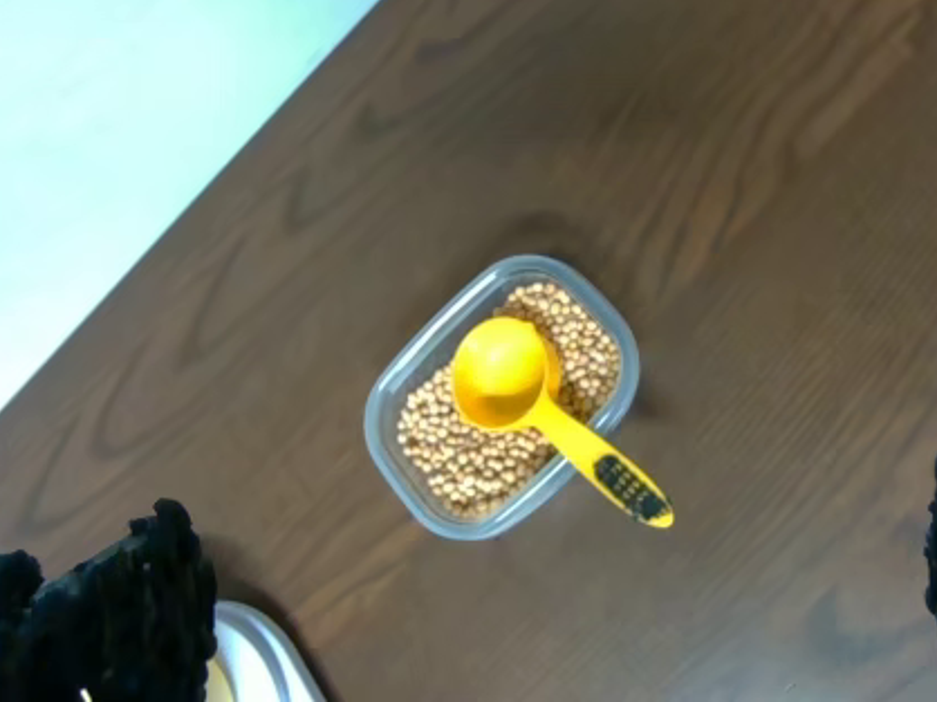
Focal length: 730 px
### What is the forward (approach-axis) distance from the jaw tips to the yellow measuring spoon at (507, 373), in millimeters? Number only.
300

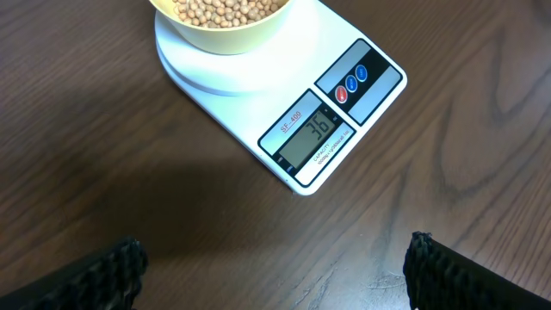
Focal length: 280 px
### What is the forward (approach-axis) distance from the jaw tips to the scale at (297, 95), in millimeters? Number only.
165

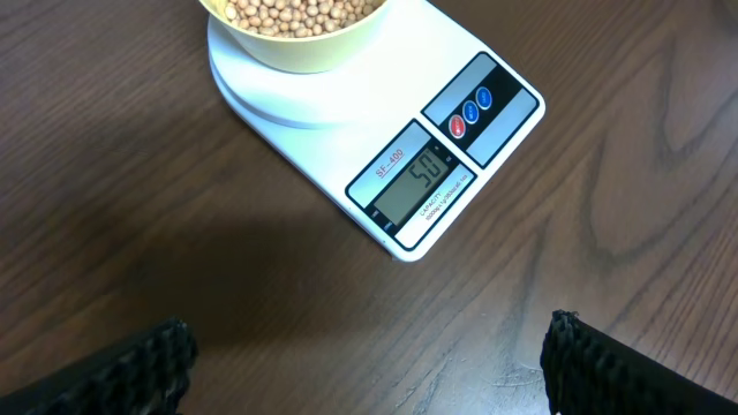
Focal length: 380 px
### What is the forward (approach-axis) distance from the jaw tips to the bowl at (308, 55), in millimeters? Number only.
156

